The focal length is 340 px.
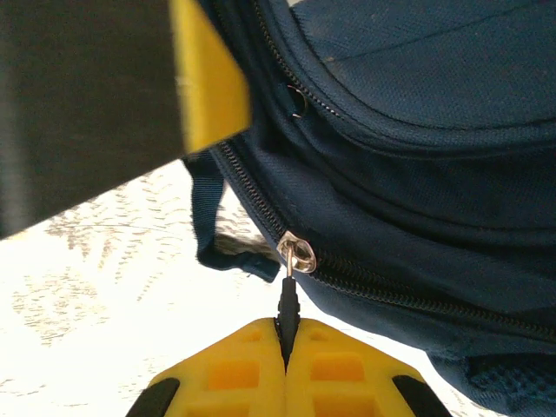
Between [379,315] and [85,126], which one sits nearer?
[85,126]

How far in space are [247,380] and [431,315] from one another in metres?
0.116

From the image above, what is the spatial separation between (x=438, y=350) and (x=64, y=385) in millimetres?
229

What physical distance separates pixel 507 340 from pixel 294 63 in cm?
15.5

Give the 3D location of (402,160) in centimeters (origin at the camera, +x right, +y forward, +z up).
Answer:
(5.2, 14.4, 2.0)

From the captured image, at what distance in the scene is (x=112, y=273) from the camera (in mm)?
211

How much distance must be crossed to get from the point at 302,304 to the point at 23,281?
187 millimetres

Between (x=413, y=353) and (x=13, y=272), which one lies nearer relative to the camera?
(x=413, y=353)

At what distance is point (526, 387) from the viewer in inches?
5.99

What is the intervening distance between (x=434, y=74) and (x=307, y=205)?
0.071 metres

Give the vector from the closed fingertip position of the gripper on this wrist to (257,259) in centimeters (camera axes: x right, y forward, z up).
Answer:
(-1.4, 9.7, 0.7)

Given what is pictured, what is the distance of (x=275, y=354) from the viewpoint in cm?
7.1

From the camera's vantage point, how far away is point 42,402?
0.221 metres

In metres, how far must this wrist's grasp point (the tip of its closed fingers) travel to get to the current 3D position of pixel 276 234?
0.056

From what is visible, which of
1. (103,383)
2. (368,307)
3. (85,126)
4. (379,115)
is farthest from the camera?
(103,383)

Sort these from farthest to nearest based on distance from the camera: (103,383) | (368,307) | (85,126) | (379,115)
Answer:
(103,383), (368,307), (379,115), (85,126)

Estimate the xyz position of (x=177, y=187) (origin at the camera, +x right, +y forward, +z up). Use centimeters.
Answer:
(-6.1, 20.2, 1.3)

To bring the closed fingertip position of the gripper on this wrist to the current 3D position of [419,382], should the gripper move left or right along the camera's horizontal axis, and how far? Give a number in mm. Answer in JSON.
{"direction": "right", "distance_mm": 24}

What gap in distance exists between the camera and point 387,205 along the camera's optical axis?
151 millimetres

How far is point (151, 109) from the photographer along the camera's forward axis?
0.068 m

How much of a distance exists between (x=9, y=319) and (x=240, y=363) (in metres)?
0.236

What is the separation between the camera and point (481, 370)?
16.1 cm

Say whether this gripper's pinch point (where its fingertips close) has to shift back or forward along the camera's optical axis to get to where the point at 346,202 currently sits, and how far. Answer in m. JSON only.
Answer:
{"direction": "forward", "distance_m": 0.059}

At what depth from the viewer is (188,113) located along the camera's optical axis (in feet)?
0.238

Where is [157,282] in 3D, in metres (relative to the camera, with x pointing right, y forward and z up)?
(-0.075, 0.205, -0.045)

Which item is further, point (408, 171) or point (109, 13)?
point (408, 171)

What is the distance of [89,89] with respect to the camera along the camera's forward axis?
6.1 centimetres
